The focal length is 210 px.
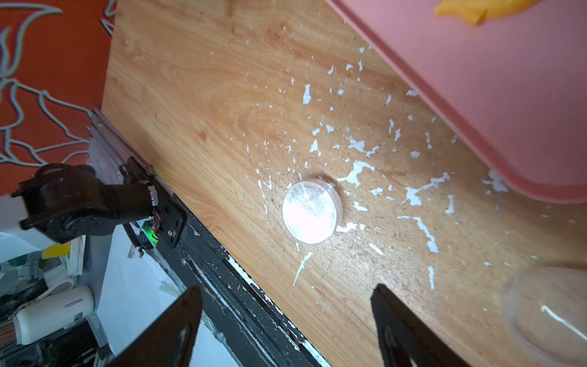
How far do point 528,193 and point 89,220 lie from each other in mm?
462

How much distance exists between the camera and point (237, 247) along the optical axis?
292 millimetres

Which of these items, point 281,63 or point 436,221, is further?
point 281,63

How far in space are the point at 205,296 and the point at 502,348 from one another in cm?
34.9

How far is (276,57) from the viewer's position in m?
0.242

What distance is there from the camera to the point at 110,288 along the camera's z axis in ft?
1.705

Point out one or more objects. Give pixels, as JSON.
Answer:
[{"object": "clear round lid", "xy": [310, 212]}]

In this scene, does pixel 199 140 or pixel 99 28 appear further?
pixel 99 28

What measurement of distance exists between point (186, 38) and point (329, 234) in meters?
0.342

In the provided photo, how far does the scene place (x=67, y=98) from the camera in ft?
1.522

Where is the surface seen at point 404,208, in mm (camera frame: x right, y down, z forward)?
(106, 25, 186)

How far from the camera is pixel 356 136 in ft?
0.666

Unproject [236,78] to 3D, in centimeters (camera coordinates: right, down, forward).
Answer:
(-6.8, -12.5, 27.5)

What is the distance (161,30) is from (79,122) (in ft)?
1.151

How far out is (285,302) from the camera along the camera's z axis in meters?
0.257

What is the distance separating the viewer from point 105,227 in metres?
0.309

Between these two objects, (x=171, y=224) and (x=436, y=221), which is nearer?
(x=436, y=221)

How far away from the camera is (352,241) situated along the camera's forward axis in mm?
211
